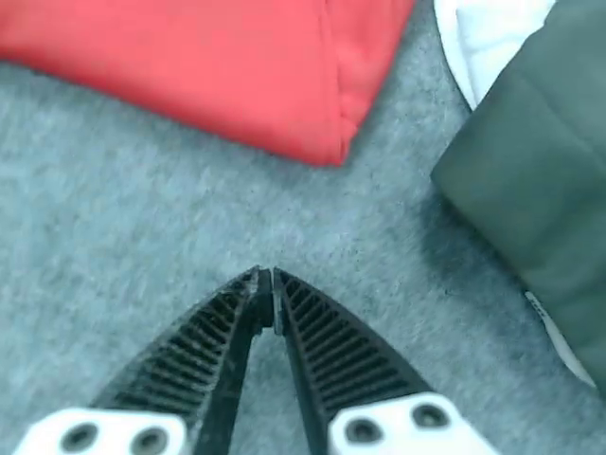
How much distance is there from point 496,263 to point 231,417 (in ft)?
0.446

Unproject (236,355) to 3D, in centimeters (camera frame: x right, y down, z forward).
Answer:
(-1.5, 3.3, 10.4)

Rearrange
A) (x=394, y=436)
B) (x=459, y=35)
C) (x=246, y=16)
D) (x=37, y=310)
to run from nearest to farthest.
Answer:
1. (x=394, y=436)
2. (x=37, y=310)
3. (x=246, y=16)
4. (x=459, y=35)

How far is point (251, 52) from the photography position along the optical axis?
0.145m

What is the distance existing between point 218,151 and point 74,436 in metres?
0.099

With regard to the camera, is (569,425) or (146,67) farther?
(569,425)

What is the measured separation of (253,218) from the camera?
0.151 m

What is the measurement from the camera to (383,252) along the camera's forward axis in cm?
16.8

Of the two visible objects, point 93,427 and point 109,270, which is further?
point 109,270

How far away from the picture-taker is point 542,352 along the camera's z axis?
18.9cm

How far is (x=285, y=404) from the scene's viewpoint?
14.7 cm

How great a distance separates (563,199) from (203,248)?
0.118 meters

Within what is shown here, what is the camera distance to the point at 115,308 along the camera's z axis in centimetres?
13.3

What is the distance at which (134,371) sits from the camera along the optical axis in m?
0.088

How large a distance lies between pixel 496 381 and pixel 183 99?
16.3 cm

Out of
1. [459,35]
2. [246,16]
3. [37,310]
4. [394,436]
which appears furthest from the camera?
[459,35]

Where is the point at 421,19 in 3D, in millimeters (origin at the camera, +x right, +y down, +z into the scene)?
(54, -88, 189)

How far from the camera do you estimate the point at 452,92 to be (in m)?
0.188

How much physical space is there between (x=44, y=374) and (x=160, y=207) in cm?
5.9

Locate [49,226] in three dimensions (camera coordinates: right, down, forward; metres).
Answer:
(-0.074, 0.001, 0.129)

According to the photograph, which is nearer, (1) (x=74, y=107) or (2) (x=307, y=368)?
(2) (x=307, y=368)

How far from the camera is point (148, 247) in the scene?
13.8 centimetres

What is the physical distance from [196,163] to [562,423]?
0.190 metres
